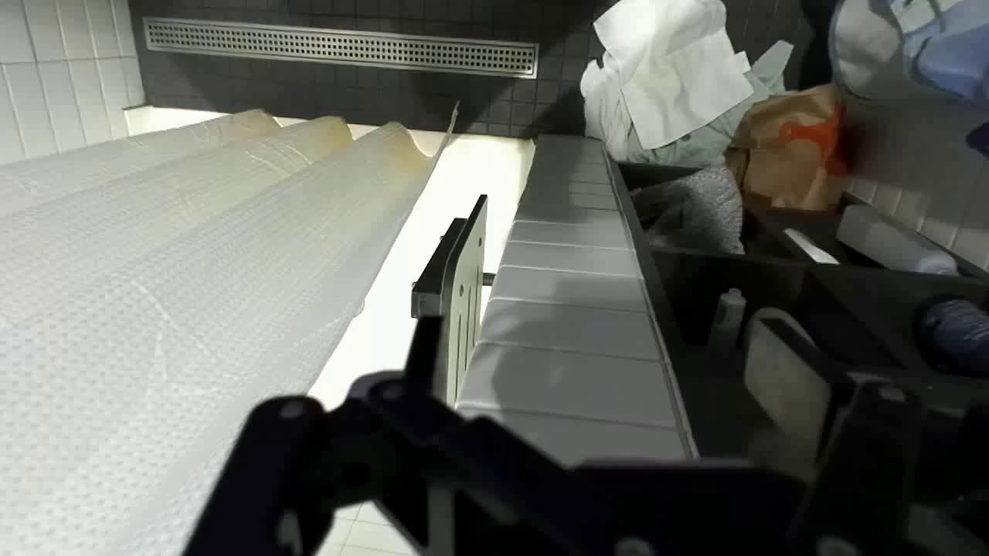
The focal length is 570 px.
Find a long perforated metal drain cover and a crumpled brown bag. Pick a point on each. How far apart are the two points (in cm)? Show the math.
Long perforated metal drain cover: pixel (341, 49), depth ≈ 129.4 cm
Crumpled brown bag: pixel (793, 155), depth ≈ 97.0 cm
Gap across the image ≈ 91.7 cm
Depth gap = 129.4 − 97.0 = 32.4 cm
Total distance = √(gap across the image² + depth gap²) = √(91.7² + 32.4²) = 97.3 cm
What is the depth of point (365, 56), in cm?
129.1
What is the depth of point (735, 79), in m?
1.148
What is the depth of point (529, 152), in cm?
129.7
